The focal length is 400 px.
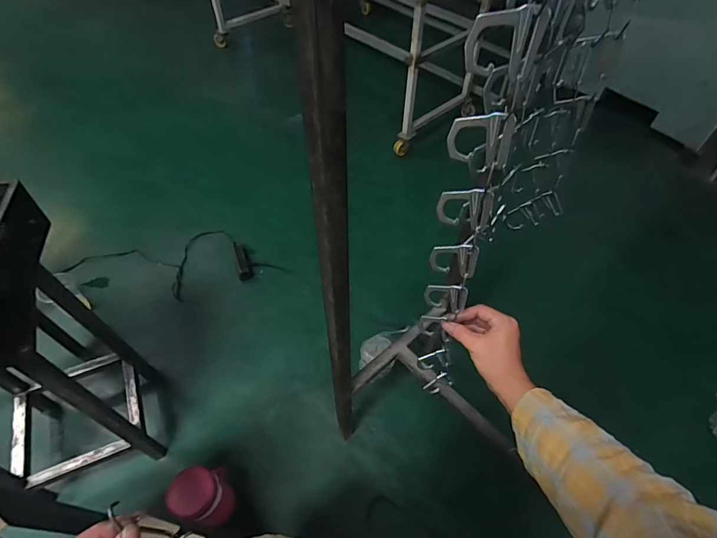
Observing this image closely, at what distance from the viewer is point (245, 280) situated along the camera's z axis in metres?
1.494

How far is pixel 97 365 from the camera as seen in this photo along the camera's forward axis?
125.5 centimetres

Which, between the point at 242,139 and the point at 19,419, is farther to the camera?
the point at 242,139

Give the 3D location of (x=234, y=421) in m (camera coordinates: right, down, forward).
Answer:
(-0.379, 0.471, 1.238)

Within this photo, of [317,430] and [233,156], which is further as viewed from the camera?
[233,156]

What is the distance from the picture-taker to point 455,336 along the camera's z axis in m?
0.506

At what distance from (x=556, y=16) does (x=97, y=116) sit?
2.353 metres

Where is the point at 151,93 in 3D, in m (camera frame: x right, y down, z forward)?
(-1.159, -0.982, 2.355)

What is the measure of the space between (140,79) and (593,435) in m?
2.818

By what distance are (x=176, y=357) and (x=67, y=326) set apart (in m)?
0.338

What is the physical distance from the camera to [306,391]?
4.327ft

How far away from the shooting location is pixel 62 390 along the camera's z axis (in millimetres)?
804

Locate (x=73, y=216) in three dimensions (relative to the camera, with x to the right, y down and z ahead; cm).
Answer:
(-112.5, -20.6, 164.4)

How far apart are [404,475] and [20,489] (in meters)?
0.950

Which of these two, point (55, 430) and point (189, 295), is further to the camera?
point (189, 295)

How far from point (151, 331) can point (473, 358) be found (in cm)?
126.1

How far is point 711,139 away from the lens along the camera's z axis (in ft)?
6.084

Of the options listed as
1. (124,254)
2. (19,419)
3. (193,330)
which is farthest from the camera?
(124,254)

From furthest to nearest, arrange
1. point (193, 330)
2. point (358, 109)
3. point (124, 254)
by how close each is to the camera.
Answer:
point (358, 109) → point (124, 254) → point (193, 330)

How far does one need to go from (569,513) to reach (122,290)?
62.76 inches

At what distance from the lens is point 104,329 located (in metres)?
1.119

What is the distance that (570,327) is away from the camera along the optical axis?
1.766 metres

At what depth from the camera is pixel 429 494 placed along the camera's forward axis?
1.103 metres
